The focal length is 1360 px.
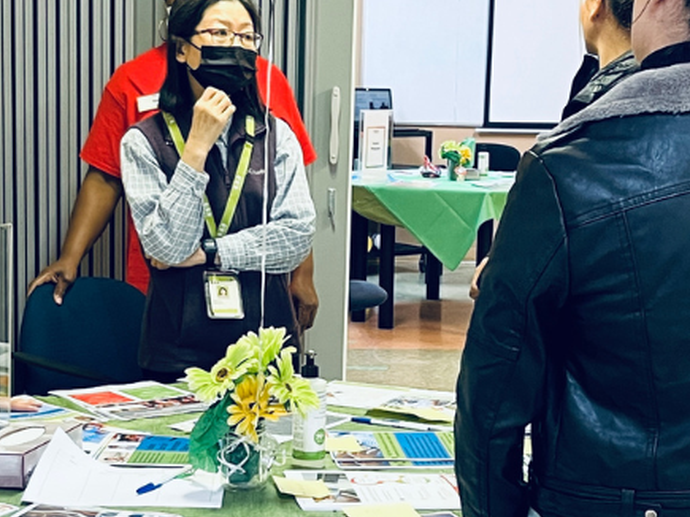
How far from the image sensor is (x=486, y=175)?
7.94 m

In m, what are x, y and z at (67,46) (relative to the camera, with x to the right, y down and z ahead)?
(-0.92, -0.70, 4.50)

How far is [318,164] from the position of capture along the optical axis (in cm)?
466

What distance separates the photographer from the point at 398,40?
36.0 feet

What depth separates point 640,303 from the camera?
1.48 m

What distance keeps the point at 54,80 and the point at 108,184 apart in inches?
21.3

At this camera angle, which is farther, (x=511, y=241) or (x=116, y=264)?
(x=116, y=264)

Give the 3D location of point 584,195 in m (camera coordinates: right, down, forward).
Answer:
(0.26, -0.07, 1.48)

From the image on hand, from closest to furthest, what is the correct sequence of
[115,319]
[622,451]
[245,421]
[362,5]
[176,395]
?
[622,451] → [245,421] → [176,395] → [115,319] → [362,5]

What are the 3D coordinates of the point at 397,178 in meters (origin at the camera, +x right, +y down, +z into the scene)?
(0.28, -0.43, 7.30)

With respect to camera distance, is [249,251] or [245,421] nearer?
[245,421]

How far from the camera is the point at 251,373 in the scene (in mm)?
2044

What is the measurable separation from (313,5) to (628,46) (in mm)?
2205

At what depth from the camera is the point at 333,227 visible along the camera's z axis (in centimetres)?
473

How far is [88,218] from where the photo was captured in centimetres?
415

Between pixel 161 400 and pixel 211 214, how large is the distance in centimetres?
51

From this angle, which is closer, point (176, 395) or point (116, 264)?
point (176, 395)

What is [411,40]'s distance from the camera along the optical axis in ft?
36.1

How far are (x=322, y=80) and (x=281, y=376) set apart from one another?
2.73 m

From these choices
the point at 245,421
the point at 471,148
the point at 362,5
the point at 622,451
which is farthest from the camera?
the point at 362,5

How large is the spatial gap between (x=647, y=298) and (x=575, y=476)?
8.6 inches

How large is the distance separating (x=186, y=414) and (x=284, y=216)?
2.16 ft

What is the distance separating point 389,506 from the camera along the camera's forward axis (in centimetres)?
206
